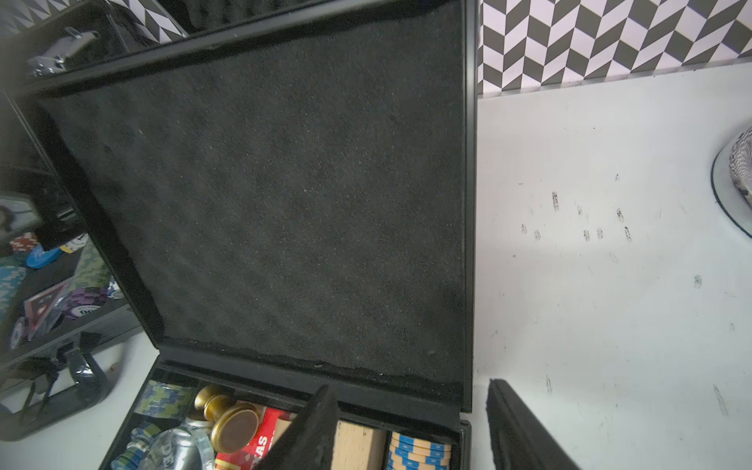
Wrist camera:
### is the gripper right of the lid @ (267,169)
Yep

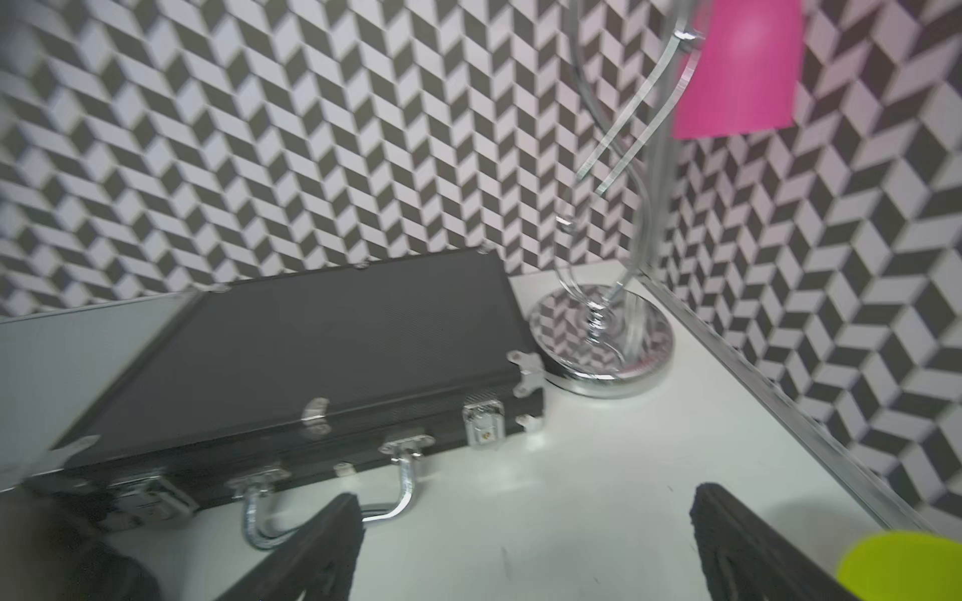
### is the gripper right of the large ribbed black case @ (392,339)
Yep

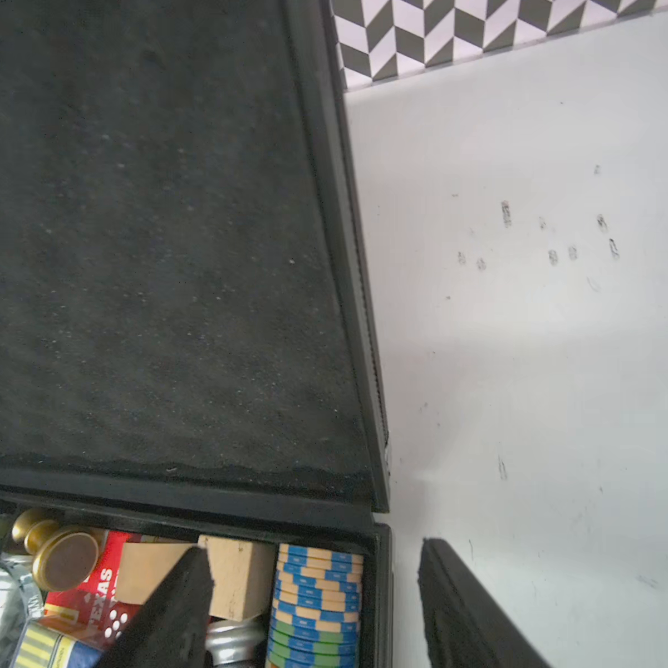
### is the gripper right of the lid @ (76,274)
Yep

